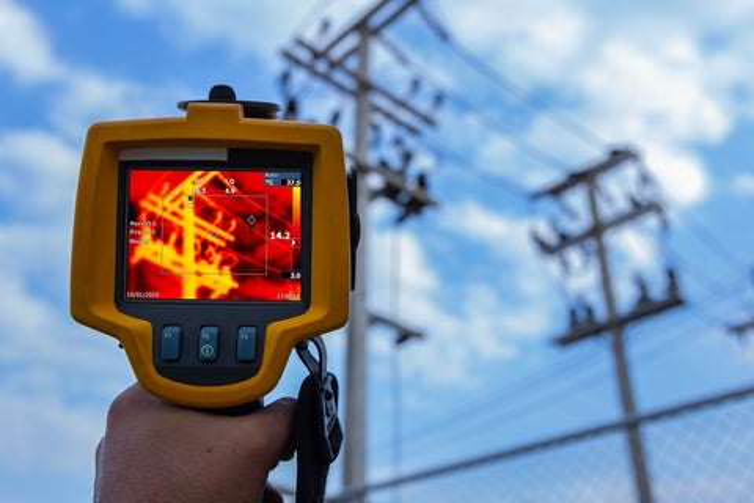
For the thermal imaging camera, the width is 5.2 in.
